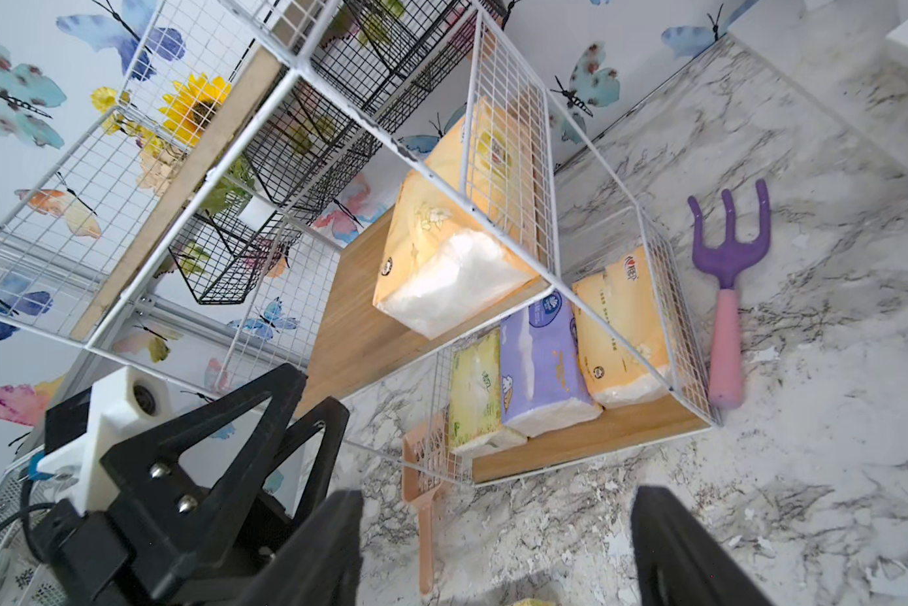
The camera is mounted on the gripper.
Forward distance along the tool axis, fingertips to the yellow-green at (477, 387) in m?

0.348 metres in the pointing direction.

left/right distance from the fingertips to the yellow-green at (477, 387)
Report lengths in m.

From here, 0.014 metres to the left.

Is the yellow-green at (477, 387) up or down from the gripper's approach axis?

Shift down.

